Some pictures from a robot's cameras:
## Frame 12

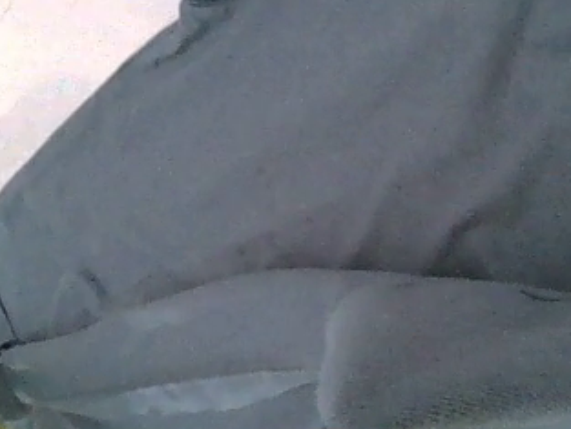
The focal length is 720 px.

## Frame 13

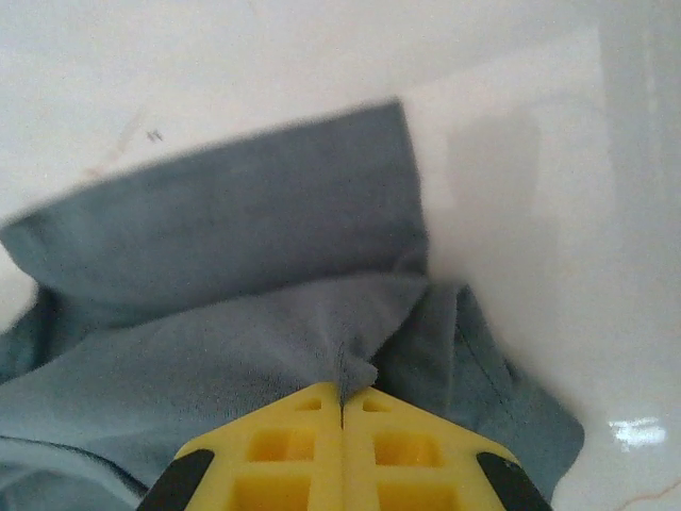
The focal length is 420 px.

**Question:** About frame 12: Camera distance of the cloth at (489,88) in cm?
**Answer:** 34.3

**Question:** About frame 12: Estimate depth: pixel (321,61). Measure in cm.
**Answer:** 40.9

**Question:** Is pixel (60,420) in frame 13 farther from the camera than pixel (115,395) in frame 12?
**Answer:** no

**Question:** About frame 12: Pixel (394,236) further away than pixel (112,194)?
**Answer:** no

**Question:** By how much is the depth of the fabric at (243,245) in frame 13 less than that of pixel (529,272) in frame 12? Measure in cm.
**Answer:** 15.7

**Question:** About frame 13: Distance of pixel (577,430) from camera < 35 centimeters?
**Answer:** yes

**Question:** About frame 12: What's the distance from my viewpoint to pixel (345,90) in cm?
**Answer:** 39.8

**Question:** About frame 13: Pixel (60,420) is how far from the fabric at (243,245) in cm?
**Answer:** 10.1

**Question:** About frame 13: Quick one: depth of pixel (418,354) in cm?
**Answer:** 14.1

